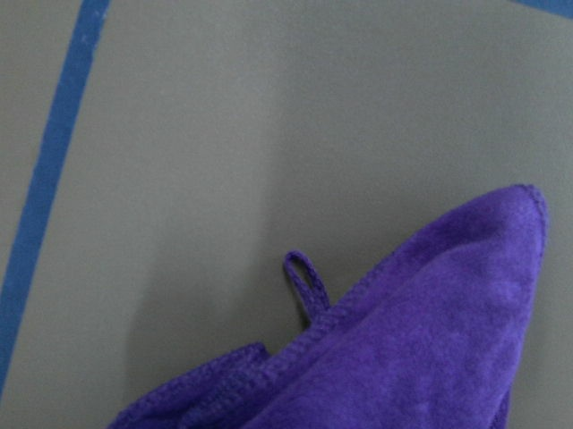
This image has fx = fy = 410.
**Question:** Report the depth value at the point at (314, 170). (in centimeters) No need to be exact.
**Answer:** The depth is 16 cm.

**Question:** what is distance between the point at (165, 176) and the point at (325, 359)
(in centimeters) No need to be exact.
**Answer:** That's roughly 9 cm.

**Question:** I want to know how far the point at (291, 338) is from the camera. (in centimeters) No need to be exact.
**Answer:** About 16 cm from the camera.

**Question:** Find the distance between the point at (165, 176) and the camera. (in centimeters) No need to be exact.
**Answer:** Somewhere near 15 cm.

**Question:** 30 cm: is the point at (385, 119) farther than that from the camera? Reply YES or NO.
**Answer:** NO

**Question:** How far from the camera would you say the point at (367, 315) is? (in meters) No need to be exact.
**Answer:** It's 0.13 m away.

